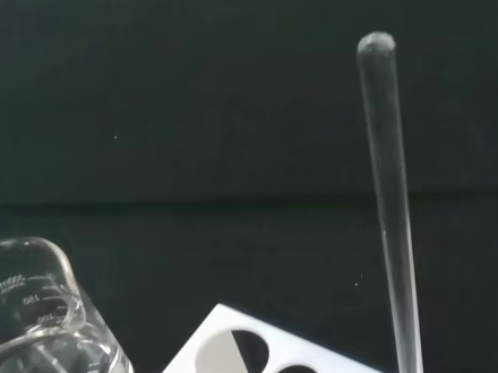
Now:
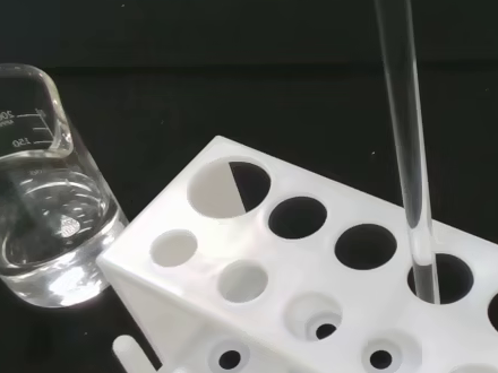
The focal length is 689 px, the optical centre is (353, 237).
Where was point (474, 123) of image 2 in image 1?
[447, 251]
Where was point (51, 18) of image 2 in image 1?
[45, 149]
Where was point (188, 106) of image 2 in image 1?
[180, 239]
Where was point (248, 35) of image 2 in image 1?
[234, 165]
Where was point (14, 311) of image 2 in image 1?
out of view
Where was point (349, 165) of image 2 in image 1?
[333, 296]
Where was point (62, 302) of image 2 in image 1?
out of view
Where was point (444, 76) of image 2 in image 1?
[417, 204]
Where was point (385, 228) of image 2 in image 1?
out of view
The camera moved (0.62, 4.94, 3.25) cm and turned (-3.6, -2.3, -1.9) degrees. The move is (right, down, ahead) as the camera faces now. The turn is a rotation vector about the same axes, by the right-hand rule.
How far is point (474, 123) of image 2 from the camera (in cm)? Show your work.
Same point in image 1: (447, 251)
Lens distortion: small
Without the rotation = (447, 251) rotated by (3.6, 2.3, 1.9) degrees = (476, 211)
Parallax in y = 211 - 123 = 88 px
Pixels from centre = 211 - 237 = -26 px
Depth = (focal length × move down - pixels from centre × move ahead) / parallax = (689 × 4.94 - (-26) × 3.25) / 88 = (3403.66 - (-84.5)) / 88 = 3488.16 / 88 = 39.6 cm
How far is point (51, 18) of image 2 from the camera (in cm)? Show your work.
Same point in image 1: (45, 149)
Lens distortion: small
Without the rotation = (45, 149) rotated by (3.6, 2.3, 1.9) degrees = (78, 97)
Parallax in y = 97 - 18 = 79 px
Pixels from centre = 97 - 237 = -140 px
Depth = (focal length × move down - pixels from centre × move ahead) / parallax = (689 × 4.94 - (-140) × 3.25) / 79 = (3403.66 - (-455)) / 79 = 3858.66 / 79 = 48.8 cm
